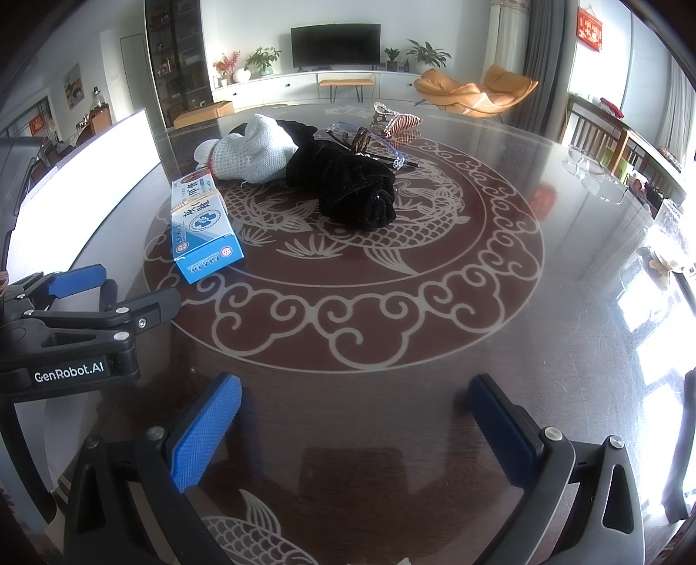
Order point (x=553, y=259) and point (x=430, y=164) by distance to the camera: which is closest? Point (x=553, y=259) is nearer the lens.
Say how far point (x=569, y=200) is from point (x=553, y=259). Roughly 155 mm in a straight line.
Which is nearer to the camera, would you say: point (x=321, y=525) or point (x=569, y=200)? Pretty sure it's point (x=321, y=525).
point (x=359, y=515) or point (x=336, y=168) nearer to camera Point (x=359, y=515) is in front.
